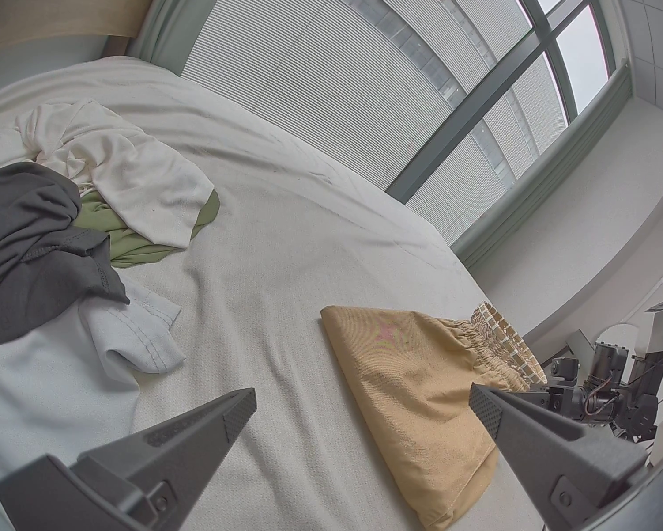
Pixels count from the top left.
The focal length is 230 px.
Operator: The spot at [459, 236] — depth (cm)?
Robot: around 168.3 cm
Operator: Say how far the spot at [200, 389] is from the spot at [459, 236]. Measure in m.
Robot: around 1.942 m
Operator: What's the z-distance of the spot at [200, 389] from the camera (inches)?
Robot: around 5.8 in
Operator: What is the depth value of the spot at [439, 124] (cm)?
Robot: around 117.1 cm
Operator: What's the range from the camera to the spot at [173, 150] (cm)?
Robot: around 26.3 cm
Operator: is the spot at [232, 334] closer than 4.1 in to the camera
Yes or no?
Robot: no
